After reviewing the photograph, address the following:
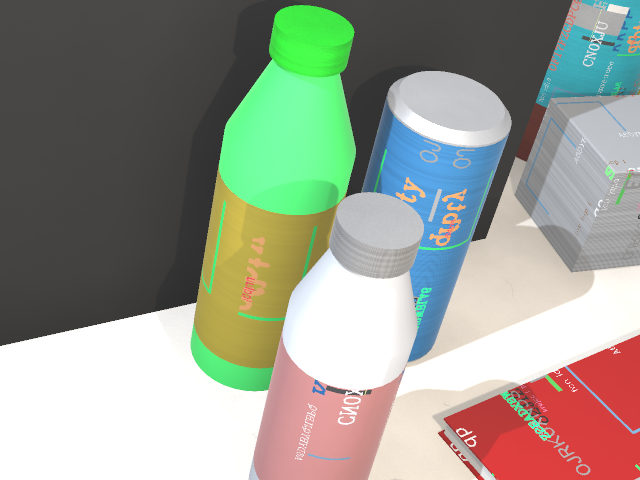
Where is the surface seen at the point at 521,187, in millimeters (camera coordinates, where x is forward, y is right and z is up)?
(645, 117, 31)

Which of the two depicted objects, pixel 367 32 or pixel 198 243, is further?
pixel 198 243

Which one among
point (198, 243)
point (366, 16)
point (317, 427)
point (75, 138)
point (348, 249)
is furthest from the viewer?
point (198, 243)

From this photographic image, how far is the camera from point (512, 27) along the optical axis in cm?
51.6

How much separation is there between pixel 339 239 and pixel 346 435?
0.266 feet

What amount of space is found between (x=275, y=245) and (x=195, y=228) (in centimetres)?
7.0

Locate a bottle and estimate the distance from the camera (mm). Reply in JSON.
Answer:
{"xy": [274, 196], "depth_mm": 427}

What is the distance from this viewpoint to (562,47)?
636mm

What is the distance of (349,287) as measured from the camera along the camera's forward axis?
14.68 inches

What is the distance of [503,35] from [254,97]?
0.151 m

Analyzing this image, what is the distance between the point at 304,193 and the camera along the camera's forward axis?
427 mm

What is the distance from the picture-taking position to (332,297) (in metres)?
0.376

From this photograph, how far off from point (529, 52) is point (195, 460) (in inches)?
9.76

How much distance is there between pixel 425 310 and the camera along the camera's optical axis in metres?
0.501

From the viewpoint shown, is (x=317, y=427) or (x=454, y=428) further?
(x=454, y=428)

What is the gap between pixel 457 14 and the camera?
0.494 meters

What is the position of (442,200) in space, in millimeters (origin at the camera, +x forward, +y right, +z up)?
(459, 51, 16)

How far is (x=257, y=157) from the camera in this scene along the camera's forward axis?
1.384ft
